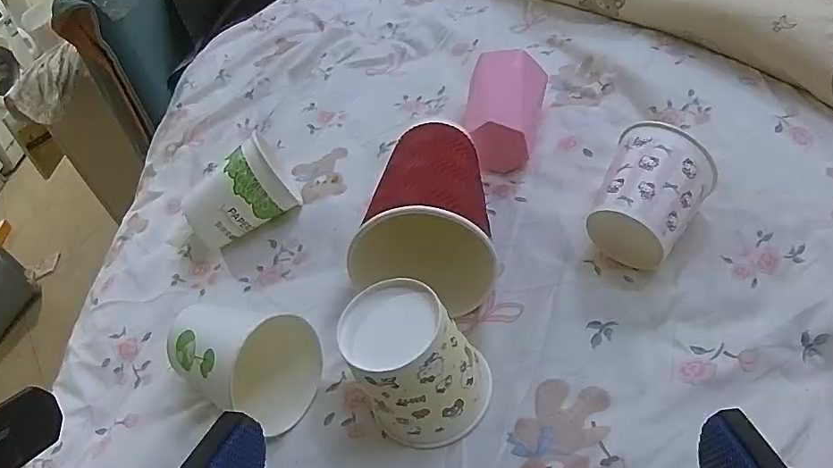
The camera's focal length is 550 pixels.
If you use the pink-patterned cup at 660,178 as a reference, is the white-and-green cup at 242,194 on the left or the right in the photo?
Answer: Left
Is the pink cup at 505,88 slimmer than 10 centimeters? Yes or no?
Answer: Yes
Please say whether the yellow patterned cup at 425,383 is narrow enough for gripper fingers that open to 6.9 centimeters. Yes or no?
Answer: Yes
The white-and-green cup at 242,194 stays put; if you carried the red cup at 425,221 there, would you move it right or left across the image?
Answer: Left
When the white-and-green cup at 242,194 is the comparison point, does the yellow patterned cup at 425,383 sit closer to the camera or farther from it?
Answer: Closer
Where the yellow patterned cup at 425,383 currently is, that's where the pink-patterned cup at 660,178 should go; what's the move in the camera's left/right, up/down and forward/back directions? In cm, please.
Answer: Left: 13.1 centimeters / down: 10.6 centimeters / back: 5.7 centimeters
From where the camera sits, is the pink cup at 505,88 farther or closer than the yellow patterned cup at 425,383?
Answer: Farther
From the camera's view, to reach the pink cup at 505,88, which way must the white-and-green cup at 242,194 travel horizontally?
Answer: Right
